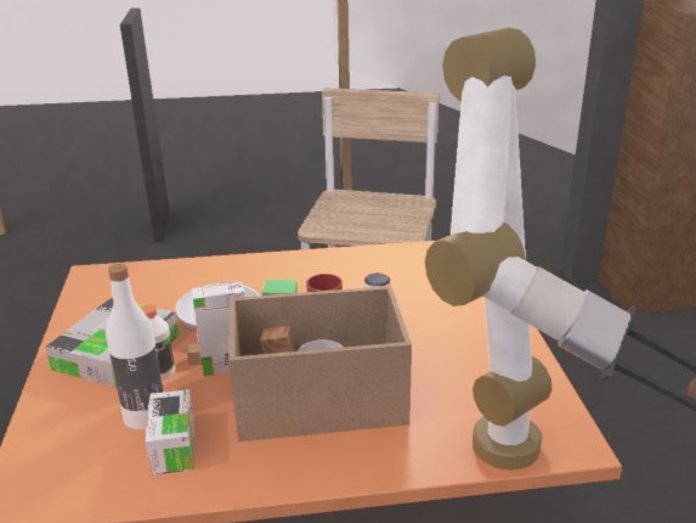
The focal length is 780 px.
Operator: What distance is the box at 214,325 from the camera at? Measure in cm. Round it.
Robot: 145
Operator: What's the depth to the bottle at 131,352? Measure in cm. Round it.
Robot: 129
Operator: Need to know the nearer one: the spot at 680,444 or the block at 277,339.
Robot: block at 277,339
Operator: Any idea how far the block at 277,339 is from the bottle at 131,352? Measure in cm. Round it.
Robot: 25
